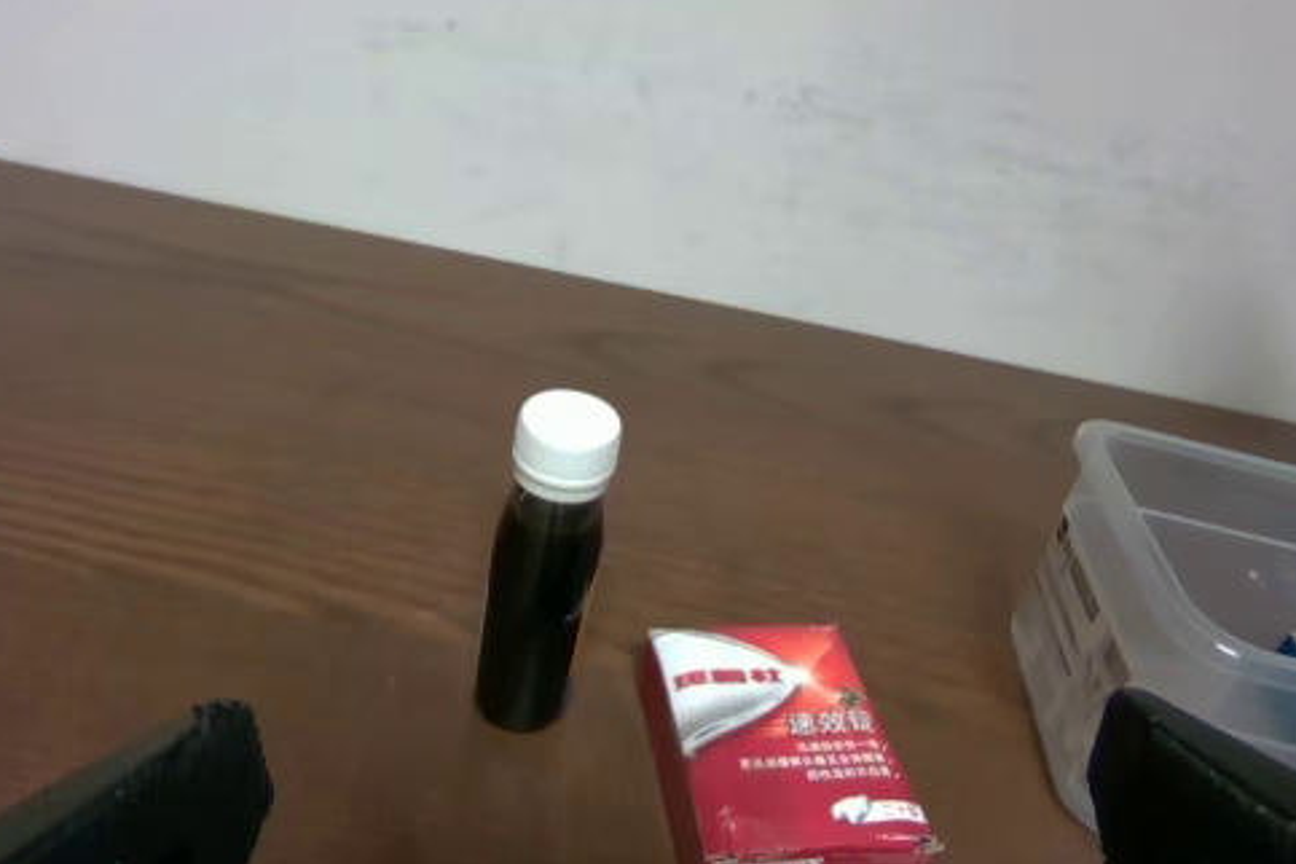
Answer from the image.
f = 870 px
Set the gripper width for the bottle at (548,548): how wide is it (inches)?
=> About 1.2 in across.
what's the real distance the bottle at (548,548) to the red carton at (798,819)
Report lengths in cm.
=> Straight line: 10.4 cm.
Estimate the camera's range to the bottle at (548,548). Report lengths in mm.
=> 250 mm from the camera.
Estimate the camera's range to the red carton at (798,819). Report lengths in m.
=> Its depth is about 0.244 m.
